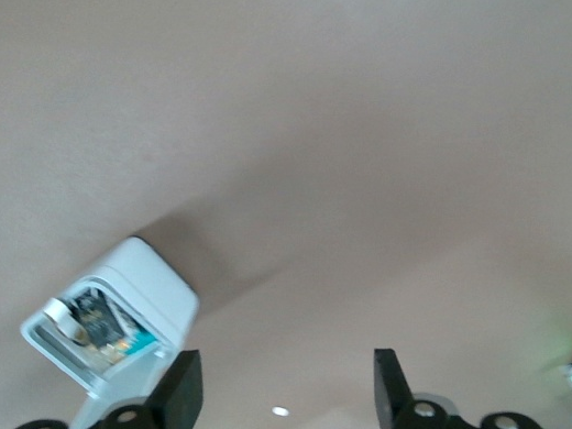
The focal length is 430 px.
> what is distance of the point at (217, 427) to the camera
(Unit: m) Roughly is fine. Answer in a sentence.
The point at (217, 427) appears at a camera distance of 0.78m.
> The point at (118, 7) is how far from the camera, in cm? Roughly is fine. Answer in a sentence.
Looking through the camera, the point at (118, 7) is about 49cm away.
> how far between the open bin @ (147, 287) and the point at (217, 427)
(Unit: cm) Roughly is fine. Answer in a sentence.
Going straight from the open bin @ (147, 287) to the point at (217, 427) covers 37cm.
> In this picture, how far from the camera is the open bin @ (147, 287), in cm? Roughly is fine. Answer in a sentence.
Relative to the camera, the open bin @ (147, 287) sits at a depth of 55cm.
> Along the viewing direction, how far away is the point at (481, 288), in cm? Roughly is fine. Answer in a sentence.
From the lens, the point at (481, 288) is about 60cm away.
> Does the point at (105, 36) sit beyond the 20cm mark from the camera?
yes
